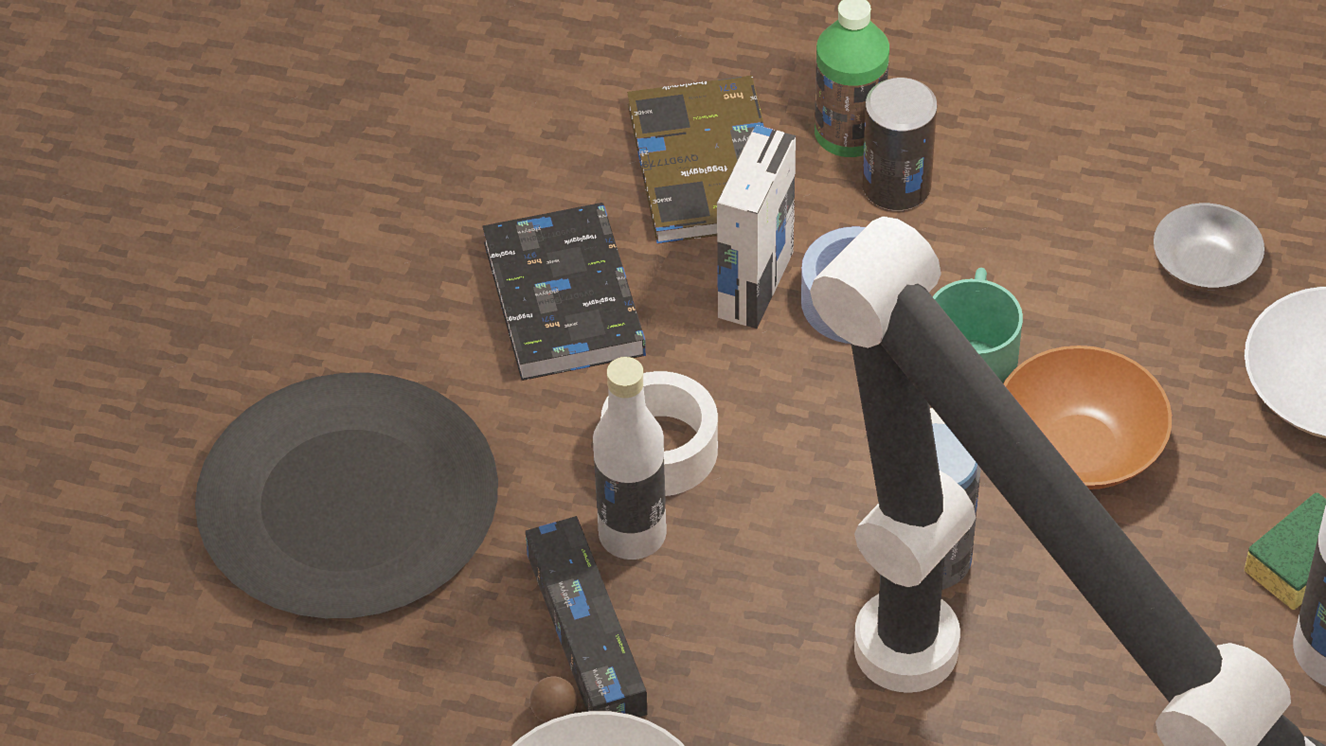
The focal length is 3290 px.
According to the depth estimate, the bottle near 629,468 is 2.78 metres from the camera.
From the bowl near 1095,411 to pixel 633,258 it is 0.46 metres.
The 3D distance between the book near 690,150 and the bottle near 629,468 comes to 0.48 metres.
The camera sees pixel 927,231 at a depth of 3.11 metres.
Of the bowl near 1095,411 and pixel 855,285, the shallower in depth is pixel 855,285.
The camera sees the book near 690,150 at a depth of 3.16 metres.
